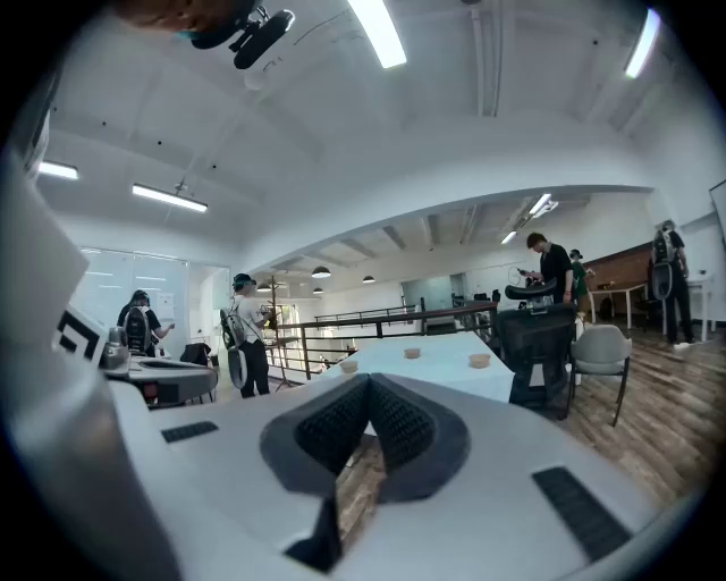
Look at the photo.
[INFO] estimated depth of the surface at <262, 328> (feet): 6
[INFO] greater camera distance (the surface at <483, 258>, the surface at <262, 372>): surface at <483, 258>
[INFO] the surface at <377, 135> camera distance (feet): 7
